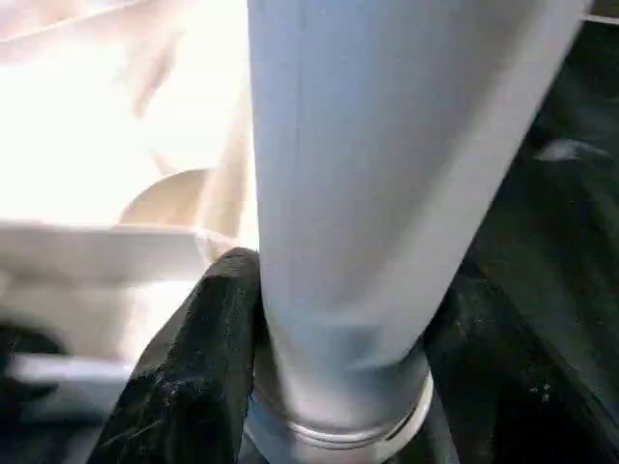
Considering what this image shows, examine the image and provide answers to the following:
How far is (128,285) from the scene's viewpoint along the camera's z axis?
184 mm

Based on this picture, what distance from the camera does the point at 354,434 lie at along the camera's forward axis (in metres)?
0.083

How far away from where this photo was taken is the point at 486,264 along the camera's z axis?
0.703 ft

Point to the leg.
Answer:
[387, 174]
